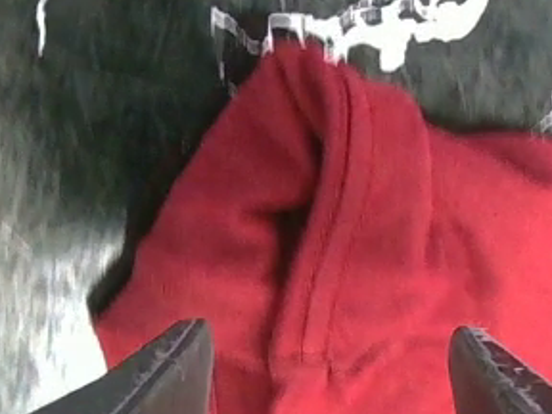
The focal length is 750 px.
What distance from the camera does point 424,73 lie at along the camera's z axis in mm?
186

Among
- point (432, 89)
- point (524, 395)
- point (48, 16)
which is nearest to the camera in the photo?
point (524, 395)

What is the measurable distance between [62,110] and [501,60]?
4.27 inches

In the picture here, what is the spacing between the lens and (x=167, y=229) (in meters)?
0.171

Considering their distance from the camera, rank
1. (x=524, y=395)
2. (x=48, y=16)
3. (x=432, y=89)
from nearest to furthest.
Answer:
(x=524, y=395) < (x=48, y=16) < (x=432, y=89)

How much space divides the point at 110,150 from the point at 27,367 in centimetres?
5.6

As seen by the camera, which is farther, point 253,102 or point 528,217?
point 528,217

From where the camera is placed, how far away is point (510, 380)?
10.9 centimetres

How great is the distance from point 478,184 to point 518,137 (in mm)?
23

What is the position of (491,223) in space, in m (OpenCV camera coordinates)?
(0.055, 0.004, 0.187)

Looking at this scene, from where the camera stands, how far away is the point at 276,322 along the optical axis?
0.572 ft

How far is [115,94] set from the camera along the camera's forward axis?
16.7 centimetres

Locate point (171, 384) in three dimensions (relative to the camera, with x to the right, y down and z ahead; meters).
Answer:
(-0.016, 0.028, 0.118)

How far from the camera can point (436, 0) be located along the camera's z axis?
181 millimetres

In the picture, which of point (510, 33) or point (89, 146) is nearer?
point (89, 146)

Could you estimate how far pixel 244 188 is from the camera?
0.551 feet

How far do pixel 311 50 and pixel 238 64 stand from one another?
1.7 centimetres

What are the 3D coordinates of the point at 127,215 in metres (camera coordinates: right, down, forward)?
(-0.034, 0.002, 0.176)

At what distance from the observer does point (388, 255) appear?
173mm

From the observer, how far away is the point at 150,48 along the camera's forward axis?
166mm

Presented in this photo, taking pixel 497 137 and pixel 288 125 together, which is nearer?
pixel 288 125

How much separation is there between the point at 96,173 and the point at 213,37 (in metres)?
0.040

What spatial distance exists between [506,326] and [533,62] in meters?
0.071
